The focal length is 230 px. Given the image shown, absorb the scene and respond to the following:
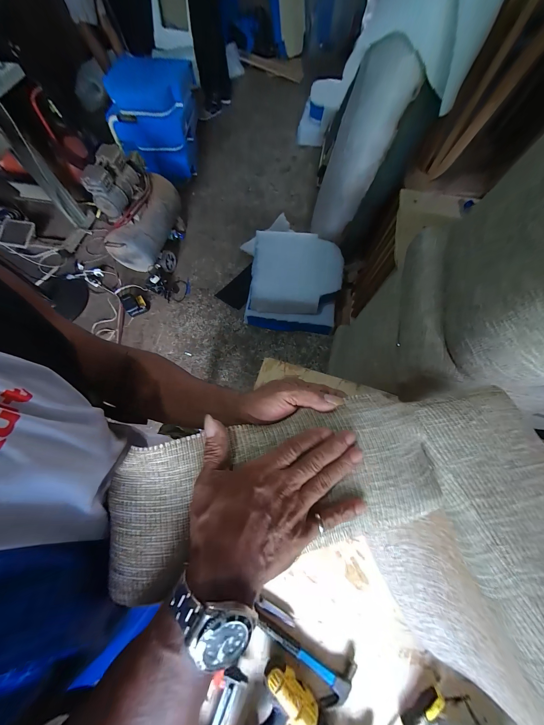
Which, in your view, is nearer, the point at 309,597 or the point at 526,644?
the point at 526,644

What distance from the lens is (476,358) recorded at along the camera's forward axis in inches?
18.18

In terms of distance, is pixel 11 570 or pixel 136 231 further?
pixel 136 231

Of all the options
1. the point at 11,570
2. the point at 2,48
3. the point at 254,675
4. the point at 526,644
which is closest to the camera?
the point at 11,570

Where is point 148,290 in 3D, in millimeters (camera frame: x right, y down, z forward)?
(-770, -447, 1445)

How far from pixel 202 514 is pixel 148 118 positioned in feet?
7.08

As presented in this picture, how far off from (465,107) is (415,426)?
3.904ft

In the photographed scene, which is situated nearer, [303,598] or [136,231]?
[303,598]

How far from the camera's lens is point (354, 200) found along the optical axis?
1.27m

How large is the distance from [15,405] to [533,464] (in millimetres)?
505

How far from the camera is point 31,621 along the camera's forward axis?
154 millimetres

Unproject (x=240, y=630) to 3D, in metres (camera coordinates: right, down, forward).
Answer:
(-0.022, 0.191, 0.165)

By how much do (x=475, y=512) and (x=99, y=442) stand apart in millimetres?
401

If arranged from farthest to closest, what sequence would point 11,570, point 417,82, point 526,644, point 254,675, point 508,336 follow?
point 417,82, point 254,675, point 508,336, point 526,644, point 11,570

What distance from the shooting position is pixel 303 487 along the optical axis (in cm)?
22.8

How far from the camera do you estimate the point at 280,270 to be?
1303 millimetres

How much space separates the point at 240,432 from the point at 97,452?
0.14 metres

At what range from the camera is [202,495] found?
20.9cm

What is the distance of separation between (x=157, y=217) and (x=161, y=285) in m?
0.39

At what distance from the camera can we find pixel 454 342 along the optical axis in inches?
20.26

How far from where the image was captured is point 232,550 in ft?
0.60

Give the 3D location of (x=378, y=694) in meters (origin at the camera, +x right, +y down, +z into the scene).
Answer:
(0.243, 0.760, 0.528)

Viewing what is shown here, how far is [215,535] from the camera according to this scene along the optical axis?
190 mm
